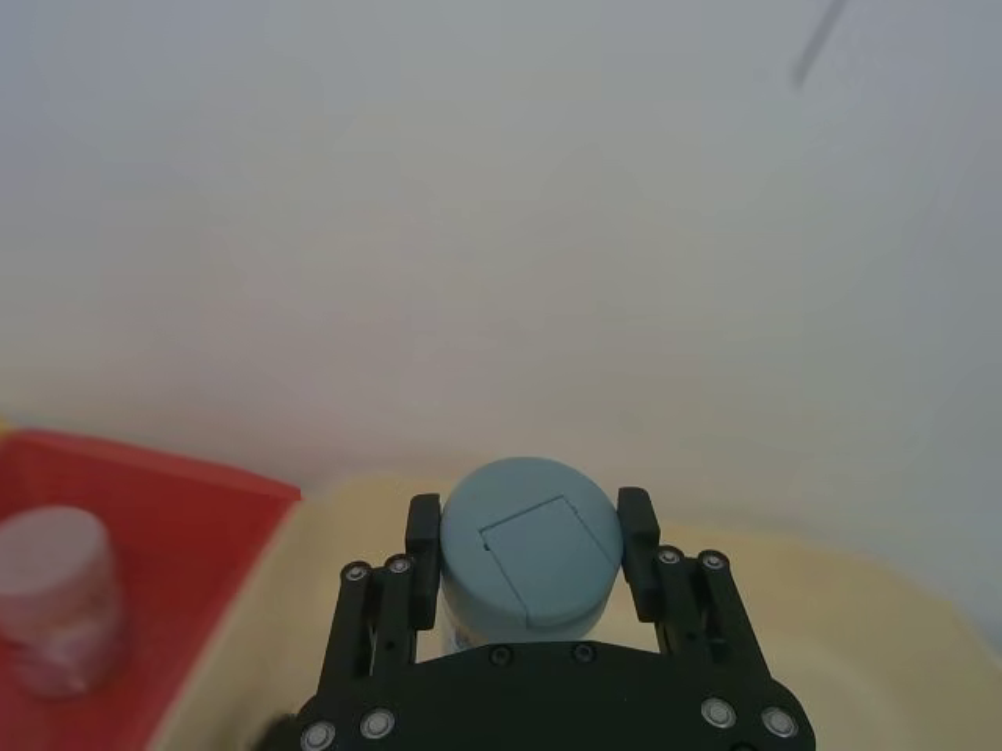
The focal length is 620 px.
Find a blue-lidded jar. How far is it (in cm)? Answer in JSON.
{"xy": [529, 531], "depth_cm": 15.5}
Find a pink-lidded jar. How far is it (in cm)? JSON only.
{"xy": [60, 601], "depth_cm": 27.3}
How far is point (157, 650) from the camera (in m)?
0.32
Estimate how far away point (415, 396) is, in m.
0.39
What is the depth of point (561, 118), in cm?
28.9
